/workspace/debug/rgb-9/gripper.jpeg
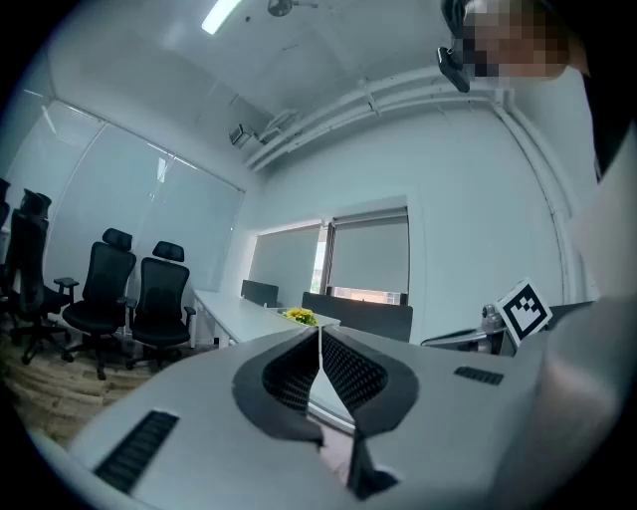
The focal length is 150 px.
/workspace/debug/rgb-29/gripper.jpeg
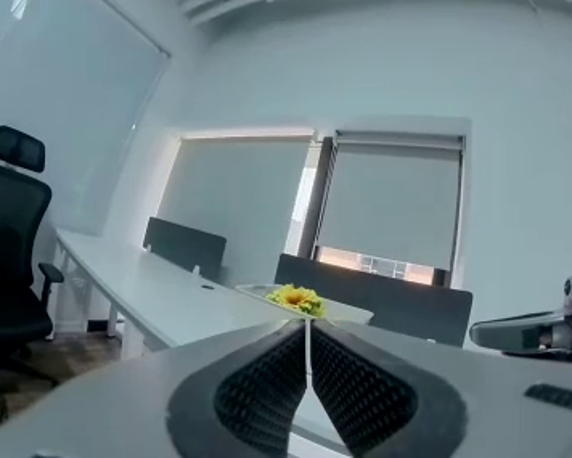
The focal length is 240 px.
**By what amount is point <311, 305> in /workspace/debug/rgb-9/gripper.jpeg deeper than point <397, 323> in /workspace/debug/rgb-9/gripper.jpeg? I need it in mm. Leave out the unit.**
386

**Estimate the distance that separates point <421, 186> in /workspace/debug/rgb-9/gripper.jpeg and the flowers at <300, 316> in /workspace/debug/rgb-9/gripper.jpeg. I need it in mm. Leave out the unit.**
1177

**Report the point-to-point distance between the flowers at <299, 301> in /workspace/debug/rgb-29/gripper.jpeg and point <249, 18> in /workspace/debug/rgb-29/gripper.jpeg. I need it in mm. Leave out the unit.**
2451

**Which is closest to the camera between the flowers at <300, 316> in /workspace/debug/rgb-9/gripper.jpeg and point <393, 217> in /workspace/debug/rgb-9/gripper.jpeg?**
flowers at <300, 316> in /workspace/debug/rgb-9/gripper.jpeg

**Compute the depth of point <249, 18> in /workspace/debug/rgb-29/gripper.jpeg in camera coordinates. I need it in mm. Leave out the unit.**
1775

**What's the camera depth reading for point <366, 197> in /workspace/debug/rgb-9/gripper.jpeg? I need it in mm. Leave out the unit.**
1147

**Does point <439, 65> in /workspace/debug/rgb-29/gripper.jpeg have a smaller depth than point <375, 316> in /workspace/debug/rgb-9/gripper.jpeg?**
No.

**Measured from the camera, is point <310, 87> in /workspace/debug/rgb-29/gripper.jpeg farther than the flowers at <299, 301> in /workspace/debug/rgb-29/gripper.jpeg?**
Yes.

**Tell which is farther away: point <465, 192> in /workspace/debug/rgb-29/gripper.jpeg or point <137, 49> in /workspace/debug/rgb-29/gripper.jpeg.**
point <137, 49> in /workspace/debug/rgb-29/gripper.jpeg

